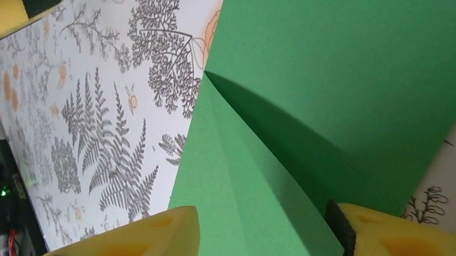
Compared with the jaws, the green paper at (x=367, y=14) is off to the right.
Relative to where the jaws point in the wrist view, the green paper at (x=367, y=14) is 2.2 inches up.
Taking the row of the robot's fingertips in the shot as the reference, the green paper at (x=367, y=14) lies above it.
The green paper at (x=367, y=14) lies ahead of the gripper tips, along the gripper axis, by 1.1 inches.
